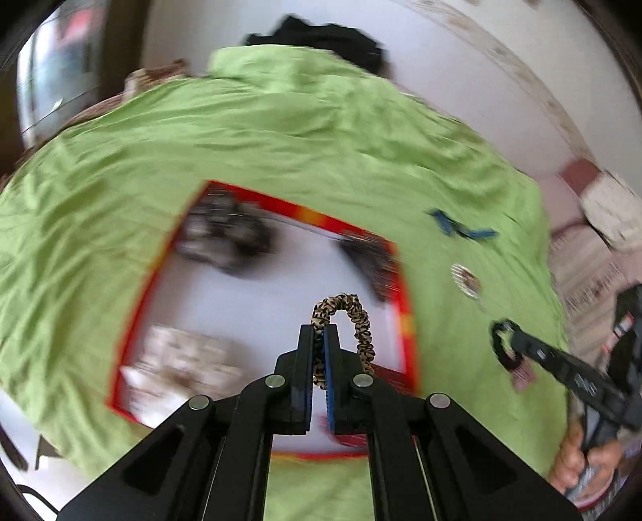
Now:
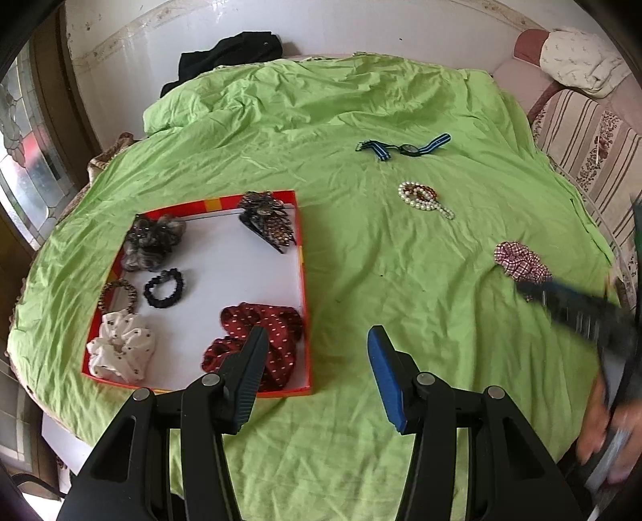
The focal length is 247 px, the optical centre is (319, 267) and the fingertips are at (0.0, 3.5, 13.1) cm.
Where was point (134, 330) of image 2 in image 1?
[216, 366]
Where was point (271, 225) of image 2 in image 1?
[381, 272]
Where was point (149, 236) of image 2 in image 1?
[245, 230]
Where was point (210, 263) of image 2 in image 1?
[306, 291]
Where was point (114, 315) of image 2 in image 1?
[184, 337]
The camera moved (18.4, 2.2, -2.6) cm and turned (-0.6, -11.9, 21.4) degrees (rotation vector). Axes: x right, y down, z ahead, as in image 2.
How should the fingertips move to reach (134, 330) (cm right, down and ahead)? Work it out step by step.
Match in image 1: (216, 366)
Lens distortion: too large to triangulate
Depth by eye ≈ 19.7 cm
Right of the camera ≈ -19.1 cm
Down from the camera ≈ 6.4 cm
From the fingertips = (right, down, depth) − fingertips = (-19.1, 6.4, 19.7) − (0.0, 3.5, 13.1) = (-19.1, 2.9, 6.6) cm
Is that point where the fingertips would close? no
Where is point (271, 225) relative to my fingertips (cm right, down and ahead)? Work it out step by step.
Match in image 1: (381, 272)
Lens distortion: small
Without the rotation = (381, 272) rotated by (0.6, 11.9, -21.4) degrees = (435, 235)
Parallax in x = 435 − 271 = 164 px
Pixels from centre = 435 − 319 = 116 px
Depth = (focal length × move right − pixels from centre × move ahead) ÷ parallax = (247 × 18.4 − 116 × (-2.6)) ÷ 164 = (4544.8 − (-301.6)) ÷ 164 = 4846.4 ÷ 164 = 29.6 cm
Right of the camera ≈ -5.8 cm
Down from the camera ≈ -5.2 cm
From the fingertips = (right, down, depth) − fingertips = (-5.8, -5.2, 29.6) − (0.0, 3.5, 13.1) = (-5.8, -8.7, 16.5) cm
Is that point where the fingertips would close? no
